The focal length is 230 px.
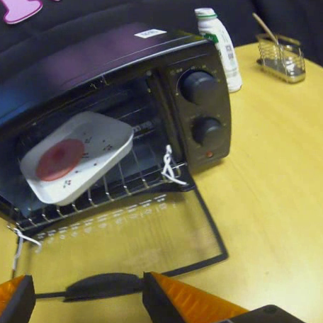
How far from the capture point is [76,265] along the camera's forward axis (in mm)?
255

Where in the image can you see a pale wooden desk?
(309, 203)

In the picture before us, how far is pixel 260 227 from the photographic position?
0.825ft

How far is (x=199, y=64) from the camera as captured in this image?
0.199 metres

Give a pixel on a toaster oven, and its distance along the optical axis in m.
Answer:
(195, 111), 0.236 m

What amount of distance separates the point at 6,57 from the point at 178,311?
703mm

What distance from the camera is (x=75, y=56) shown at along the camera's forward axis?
25.8 centimetres

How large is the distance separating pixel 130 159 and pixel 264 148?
0.666 ft

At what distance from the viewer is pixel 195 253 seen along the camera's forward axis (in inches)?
9.69

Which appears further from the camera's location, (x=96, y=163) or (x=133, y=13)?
(x=133, y=13)

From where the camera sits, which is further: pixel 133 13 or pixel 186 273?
pixel 133 13

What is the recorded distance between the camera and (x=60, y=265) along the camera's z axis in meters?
0.258

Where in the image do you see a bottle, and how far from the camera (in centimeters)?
[220,47], 36.7 centimeters

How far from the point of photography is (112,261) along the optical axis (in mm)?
254

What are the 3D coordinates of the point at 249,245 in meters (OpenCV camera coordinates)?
(0.108, 0.104, 0.239)

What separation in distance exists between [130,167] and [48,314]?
0.814 ft

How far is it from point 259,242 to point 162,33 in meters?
0.285

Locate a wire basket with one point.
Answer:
[282,58]

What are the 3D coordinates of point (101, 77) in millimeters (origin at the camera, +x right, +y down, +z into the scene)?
(-45, -83, 180)

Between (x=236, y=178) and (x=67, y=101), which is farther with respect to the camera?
(x=236, y=178)

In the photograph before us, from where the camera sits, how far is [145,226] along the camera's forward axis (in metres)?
0.281
